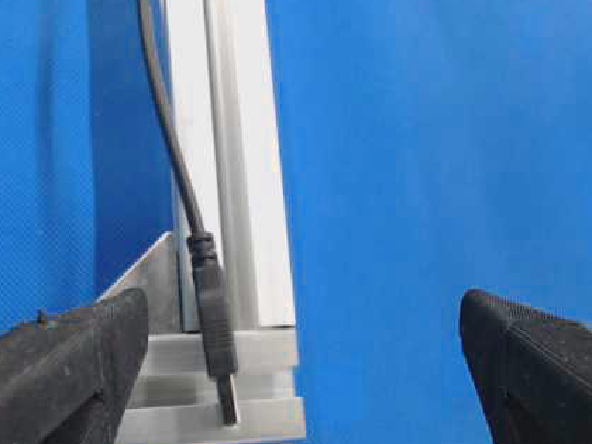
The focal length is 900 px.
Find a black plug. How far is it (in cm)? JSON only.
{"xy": [219, 347], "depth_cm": 21.1}
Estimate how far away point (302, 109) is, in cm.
27.8
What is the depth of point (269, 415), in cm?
21.9
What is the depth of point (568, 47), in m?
0.310
